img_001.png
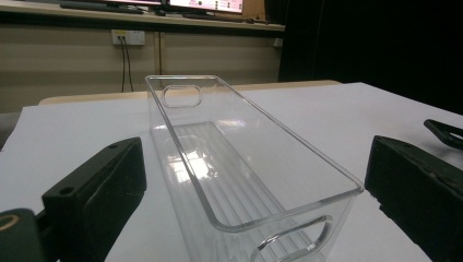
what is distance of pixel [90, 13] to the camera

From where the picture was taken, pixel [90, 13] is about 114.1 cm away.

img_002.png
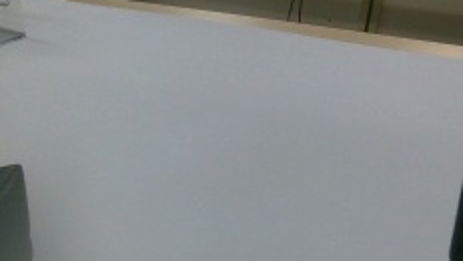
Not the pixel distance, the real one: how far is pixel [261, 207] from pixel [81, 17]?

The real-world distance between pixel [261, 207] and pixel [81, 17] is approximately 37.8 cm.

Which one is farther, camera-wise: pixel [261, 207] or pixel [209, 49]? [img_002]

Given pixel [261, 207] and pixel [209, 49], the farther one from the lens is pixel [209, 49].

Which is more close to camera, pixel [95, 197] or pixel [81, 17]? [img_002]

In the comparison between pixel [95, 197] and pixel [81, 17], the closer to the camera is pixel [95, 197].

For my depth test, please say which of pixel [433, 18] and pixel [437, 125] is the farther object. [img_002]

Looking at pixel [433, 18] and pixel [437, 125], the one further back is pixel [433, 18].

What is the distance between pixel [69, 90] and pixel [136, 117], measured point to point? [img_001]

In the real scene, pixel [69, 90] and pixel [136, 117] are separated by 120.7 cm, point to point.

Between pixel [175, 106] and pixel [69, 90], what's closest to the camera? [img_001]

Measured from the camera, the closer of pixel [175, 106] and pixel [69, 90] is pixel [175, 106].

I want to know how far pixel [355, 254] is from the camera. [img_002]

Pixel [355, 254] lies at roughly 20.1 cm from the camera.

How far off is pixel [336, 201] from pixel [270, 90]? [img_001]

distance from pixel [270, 90] to pixel [336, 201] is roughly 43.1 cm

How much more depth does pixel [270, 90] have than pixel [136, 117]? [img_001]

Relative to the camera, pixel [270, 90] is deeper than pixel [136, 117] by 17.9 cm.

